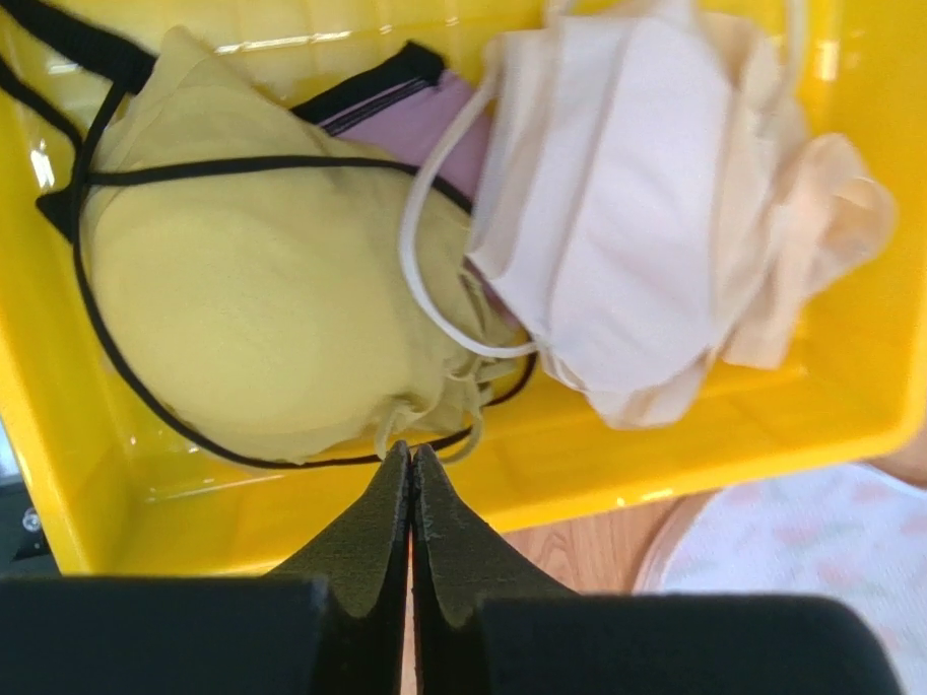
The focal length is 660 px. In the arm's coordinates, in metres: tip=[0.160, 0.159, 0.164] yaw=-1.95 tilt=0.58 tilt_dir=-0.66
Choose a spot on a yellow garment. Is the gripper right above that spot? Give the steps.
Yellow garment: pixel (277, 337)
Going straight down, the gripper lands at: (367, 338)
Error right in the picture ≈ -0.032 m
Error up in the picture ≈ 0.002 m
Picture right, in the arm's axes = (cos(yaw), sin(yaw)) = (cos(-1.95), sin(-1.95)) = (-0.370, -0.929)
Picture up, in the arm's axes = (-sin(yaw), cos(yaw)) = (0.929, -0.370)
Move = error right × picture right + error up × picture up = -0.032 × (-0.370, -0.929) + 0.002 × (0.929, -0.370) = (0.014, 0.029) m
New position = tip + move = (0.160, 0.159) + (0.014, 0.029) = (0.174, 0.188) m
Length of the move = √(0.014² + 0.029²) = 0.032 m
Lined up (within 0.02 m)? 0.032 ≥ 0.02, so no
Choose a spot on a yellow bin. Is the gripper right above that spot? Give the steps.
Yellow bin: pixel (150, 509)
Going straight down, the gripper lands at: (367, 338)
Error right in the picture ≈ -0.097 m
Error up in the picture ≈ -0.092 m
Picture right, in the arm's axes = (cos(yaw), sin(yaw)) = (cos(-1.95), sin(-1.95)) = (-0.370, -0.929)
Picture up, in the arm's axes = (-sin(yaw), cos(yaw)) = (0.929, -0.370)
Move = error right × picture right + error up × picture up = -0.097 × (-0.370, -0.929) + (-0.092) × (0.929, -0.370) = (-0.050, 0.124) m
New position = tip + move = (0.160, 0.159) + (-0.050, 0.124) = (0.110, 0.283) m
Length of the move = √((-0.050)² + 0.124²) = 0.134 m
Lined up (within 0.02 m)? 0.134 ≥ 0.02, so no
